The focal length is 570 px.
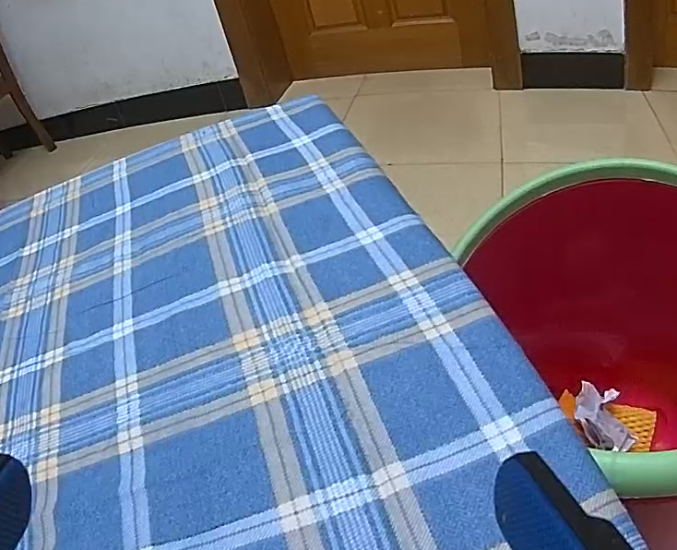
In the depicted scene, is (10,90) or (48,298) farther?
(10,90)

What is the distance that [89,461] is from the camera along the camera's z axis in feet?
0.79

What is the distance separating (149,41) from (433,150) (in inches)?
46.41

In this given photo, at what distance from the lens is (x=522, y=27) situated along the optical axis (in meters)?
1.61

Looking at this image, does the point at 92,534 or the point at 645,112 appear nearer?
the point at 92,534

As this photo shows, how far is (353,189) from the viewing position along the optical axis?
14.77 inches

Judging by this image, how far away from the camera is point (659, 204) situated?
36.0 cm

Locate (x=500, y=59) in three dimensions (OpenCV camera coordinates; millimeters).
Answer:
(540, -693, 1697)

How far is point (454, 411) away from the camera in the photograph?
0.23 metres

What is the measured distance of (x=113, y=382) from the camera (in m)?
0.28

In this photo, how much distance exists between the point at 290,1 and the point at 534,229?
1.85 meters

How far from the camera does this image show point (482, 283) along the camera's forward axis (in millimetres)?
395

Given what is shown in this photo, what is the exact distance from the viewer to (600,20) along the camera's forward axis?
1.52m

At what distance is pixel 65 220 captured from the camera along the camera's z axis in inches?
17.42

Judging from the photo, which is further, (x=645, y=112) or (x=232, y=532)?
(x=645, y=112)

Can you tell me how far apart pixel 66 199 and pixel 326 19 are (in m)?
1.74

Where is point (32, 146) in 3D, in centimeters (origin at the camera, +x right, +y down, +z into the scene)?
(-143.4, -63.2, 236.3)

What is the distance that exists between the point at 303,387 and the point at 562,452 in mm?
117

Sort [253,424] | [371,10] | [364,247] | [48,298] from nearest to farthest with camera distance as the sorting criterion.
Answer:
1. [253,424]
2. [364,247]
3. [48,298]
4. [371,10]

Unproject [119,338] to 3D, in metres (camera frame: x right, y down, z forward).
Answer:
(-0.125, 0.036, 0.307)

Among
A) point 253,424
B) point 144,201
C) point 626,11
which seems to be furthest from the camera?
point 626,11

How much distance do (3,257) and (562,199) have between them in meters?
0.45

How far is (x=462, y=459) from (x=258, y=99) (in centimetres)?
197.1
